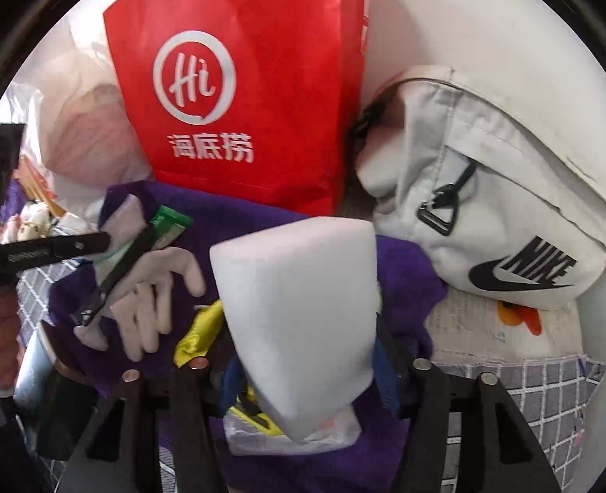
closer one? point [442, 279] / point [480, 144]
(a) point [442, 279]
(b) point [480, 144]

b

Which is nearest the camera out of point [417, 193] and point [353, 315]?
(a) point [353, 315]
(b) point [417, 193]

a

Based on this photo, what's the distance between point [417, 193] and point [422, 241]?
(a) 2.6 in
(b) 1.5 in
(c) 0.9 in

b

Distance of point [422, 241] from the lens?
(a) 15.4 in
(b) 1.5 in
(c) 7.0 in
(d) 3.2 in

c

